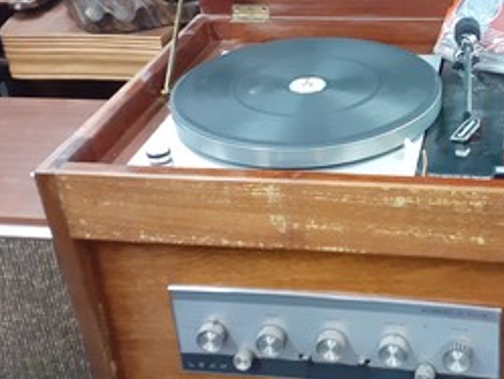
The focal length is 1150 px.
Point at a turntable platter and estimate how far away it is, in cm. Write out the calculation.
Position in the image: (306, 102)
Edge pixels: (171, 112), (440, 92)
Size in pixels = sqrt((440 - 171)**2 + (112 - 92)**2) = 270 px
Real size ~ 29.6 cm
Distance from the camera = focal length * real size / size in pixels = 1150 * 29.6 / 270 = 126.1 cm
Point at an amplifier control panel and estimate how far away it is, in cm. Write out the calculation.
Position in the image: (339, 339)
Edge pixels: (177, 323), (496, 351)
Size in pixels = sqrt((496 - 177)**2 + (351 - 323)**2) = 320 px
Real size ~ 33.9 cm
Distance from the camera = focal length * real size / size in pixels = 1150 * 33.9 / 320 = 121.8 cm
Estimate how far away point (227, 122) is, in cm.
122.3
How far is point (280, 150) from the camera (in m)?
1.162
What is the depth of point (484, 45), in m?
1.394
